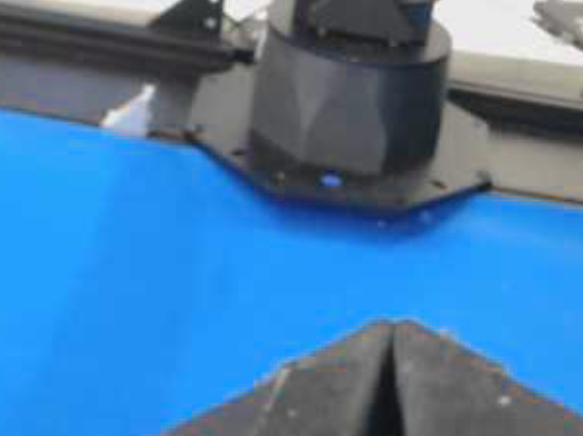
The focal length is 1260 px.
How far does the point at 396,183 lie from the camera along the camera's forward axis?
79.0 centimetres

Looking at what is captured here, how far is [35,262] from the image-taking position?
68.6 cm

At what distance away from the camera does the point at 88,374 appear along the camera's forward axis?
61.1 cm

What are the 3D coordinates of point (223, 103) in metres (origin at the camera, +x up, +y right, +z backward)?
(0.076, -0.044, -0.850)

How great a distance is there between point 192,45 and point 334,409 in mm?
836

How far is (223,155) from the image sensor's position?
793 mm

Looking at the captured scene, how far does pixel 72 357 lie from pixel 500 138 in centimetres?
40.0

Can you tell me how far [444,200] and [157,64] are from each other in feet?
0.863

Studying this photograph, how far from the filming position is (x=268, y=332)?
26.14 inches

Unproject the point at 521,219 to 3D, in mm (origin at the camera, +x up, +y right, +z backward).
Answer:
(-1, 148, -800)

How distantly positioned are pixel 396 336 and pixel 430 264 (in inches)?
23.72

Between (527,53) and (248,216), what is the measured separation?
1.568 feet

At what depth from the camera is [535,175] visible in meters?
0.860

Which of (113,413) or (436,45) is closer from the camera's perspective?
(113,413)

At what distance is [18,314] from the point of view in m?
0.644

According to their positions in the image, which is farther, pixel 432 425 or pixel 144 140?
pixel 144 140

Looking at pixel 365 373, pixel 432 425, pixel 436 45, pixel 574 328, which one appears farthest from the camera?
pixel 436 45

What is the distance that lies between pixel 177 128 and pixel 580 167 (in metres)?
0.282

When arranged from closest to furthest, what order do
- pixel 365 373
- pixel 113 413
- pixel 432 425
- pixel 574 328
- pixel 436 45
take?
pixel 432 425 → pixel 365 373 → pixel 113 413 → pixel 574 328 → pixel 436 45

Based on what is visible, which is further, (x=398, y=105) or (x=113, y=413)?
(x=398, y=105)

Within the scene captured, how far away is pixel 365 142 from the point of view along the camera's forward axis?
789 mm

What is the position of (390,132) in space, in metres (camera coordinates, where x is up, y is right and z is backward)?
(0.053, 0.062, -0.790)

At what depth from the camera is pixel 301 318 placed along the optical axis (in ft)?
2.227
